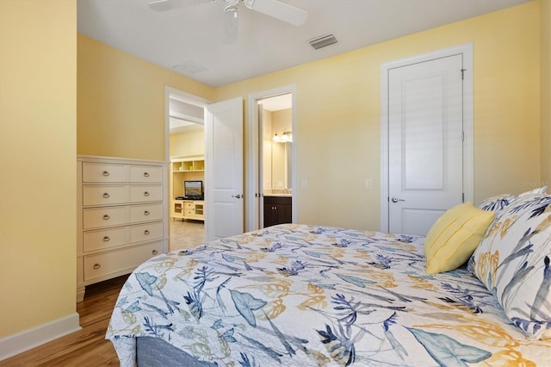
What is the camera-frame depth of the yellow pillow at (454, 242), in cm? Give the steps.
Edge pixels: (473, 204), (427, 273)
Physical size across the view ~ 34.9 cm
Size in pixels = sqrt((473 - 427)**2 + (273 - 204)**2) = 83 px
Focal length ~ 270 px
Distance = focal length * physical size / size in pixels = 270 * 34.9 / 83 = 113.5 cm
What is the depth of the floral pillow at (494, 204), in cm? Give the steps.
Edge pixels: (478, 207), (515, 197)
Physical size across the view ~ 19.8 cm
Size in pixels = sqrt((515 - 478)**2 + (207 - 197)**2) = 38 px
Distance = focal length * physical size / size in pixels = 270 * 19.8 / 38 = 140.7 cm
